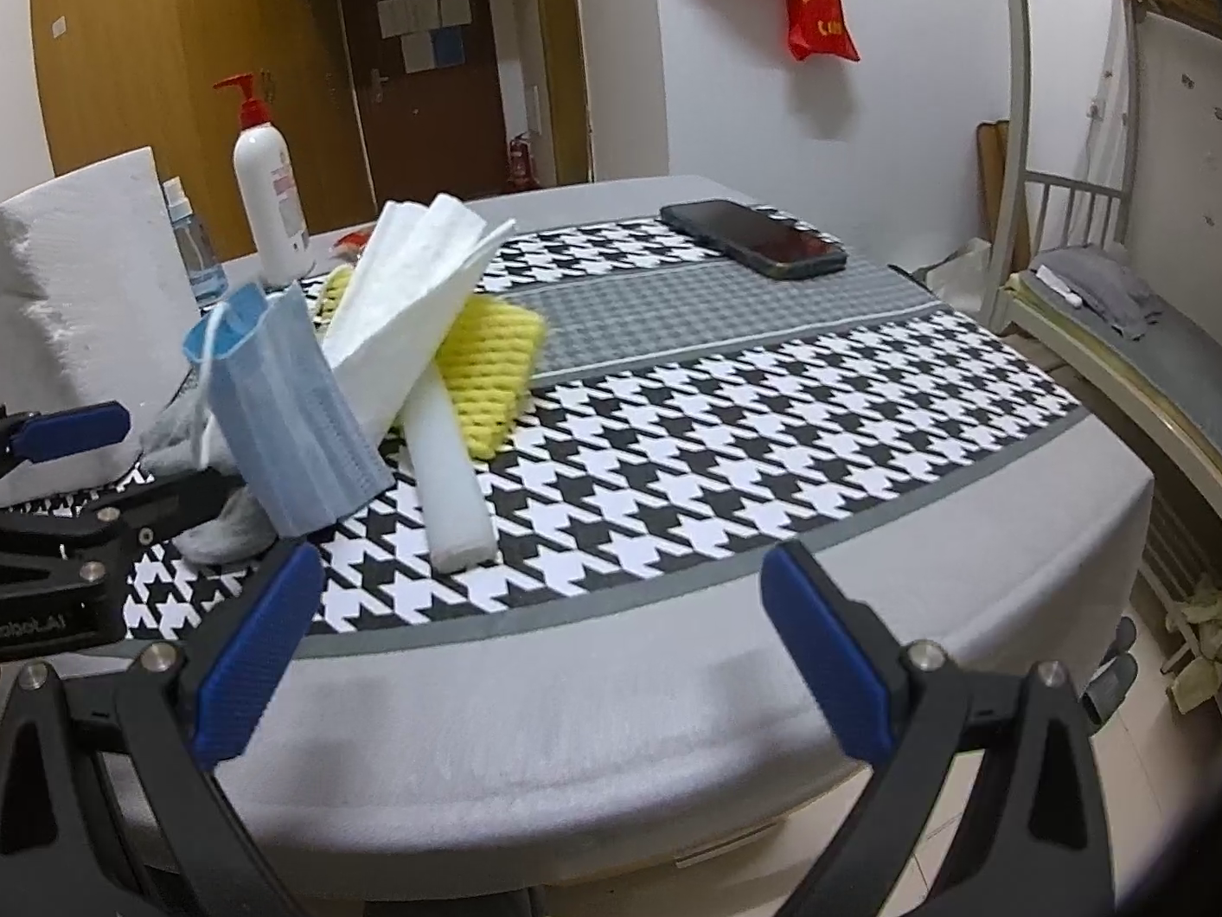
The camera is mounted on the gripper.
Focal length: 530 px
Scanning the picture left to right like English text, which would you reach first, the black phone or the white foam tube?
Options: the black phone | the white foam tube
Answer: the white foam tube
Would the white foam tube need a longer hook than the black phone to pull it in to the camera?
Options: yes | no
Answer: no
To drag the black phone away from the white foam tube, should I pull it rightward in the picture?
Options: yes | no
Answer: yes
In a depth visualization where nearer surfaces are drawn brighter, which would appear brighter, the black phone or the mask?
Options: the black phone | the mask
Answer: the mask
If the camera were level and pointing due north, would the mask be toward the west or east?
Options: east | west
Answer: west
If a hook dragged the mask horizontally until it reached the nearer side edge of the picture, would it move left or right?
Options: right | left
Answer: left
